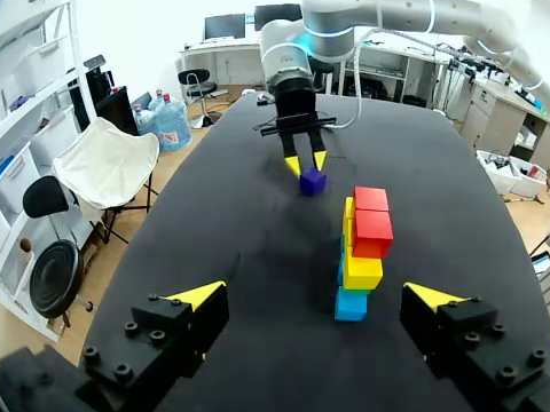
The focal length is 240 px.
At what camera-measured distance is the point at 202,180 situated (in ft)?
1.435

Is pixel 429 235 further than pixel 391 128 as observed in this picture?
No

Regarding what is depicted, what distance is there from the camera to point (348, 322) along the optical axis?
0.242m

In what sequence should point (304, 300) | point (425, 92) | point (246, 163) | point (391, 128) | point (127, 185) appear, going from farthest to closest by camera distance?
point (425, 92) → point (127, 185) → point (391, 128) → point (246, 163) → point (304, 300)

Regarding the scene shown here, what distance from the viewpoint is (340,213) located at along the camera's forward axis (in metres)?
0.359

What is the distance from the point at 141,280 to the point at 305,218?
26.0 cm

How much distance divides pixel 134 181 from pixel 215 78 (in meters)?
2.702

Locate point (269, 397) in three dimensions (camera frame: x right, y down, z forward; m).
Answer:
(-0.015, 0.195, 0.189)

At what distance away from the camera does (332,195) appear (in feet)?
1.275

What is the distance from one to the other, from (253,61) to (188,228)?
330.4cm

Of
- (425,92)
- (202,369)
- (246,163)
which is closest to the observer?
(202,369)

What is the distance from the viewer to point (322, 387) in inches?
7.56

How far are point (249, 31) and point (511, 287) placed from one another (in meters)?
3.466

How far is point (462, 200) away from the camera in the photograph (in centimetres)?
35.4

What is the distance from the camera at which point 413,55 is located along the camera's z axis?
1855 mm

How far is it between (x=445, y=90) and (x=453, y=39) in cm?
72.1

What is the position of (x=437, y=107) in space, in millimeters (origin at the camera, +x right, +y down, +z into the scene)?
(1837, -1162, 2157)

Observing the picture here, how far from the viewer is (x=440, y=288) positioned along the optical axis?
0.248 m

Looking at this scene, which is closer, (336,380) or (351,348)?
(336,380)

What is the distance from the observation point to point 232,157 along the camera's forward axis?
1.588 feet

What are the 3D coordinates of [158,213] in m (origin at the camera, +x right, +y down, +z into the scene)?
(-0.202, 0.014, 0.382)

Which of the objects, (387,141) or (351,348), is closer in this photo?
(351,348)

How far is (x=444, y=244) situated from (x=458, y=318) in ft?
1.027
